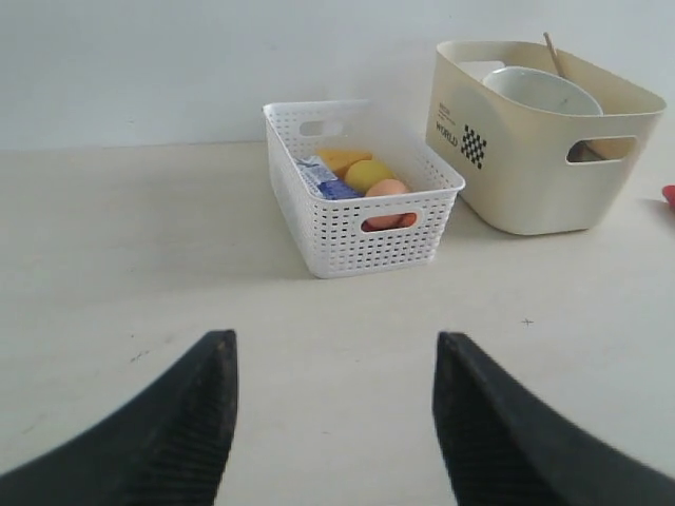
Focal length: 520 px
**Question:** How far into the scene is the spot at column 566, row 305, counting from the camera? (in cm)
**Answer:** 46.8 cm.

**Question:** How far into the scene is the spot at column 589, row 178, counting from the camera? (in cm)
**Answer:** 52.2 cm.

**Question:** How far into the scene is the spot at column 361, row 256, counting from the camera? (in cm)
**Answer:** 46.6 cm.

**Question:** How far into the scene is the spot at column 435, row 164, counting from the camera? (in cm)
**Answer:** 50.1 cm.

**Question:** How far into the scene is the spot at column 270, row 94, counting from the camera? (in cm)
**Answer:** 66.7 cm.

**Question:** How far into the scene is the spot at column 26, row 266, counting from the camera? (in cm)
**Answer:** 45.7 cm.

